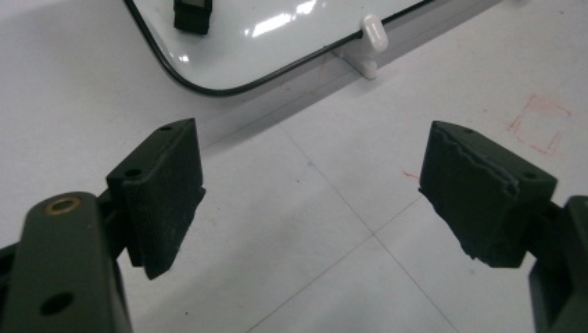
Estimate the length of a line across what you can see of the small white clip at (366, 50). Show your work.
True size ~ 3.1 cm
Opposite edges: (354, 66), (383, 29)
Size in the image = sqrt((383 - 354)**2 + (66 - 29)**2) = 47 px
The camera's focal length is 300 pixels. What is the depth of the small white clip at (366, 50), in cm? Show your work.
Distance from the camera = focal length * true size / size in the image = 300 * 3.1 / 47 = 19.8 cm
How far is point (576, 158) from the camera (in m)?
0.174
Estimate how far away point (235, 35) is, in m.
0.149
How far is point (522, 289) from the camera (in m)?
0.136
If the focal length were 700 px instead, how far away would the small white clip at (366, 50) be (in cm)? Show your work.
Distance from the camera = focal length * true size / size in the image = 700 * 3.1 / 47 = 46.2 cm
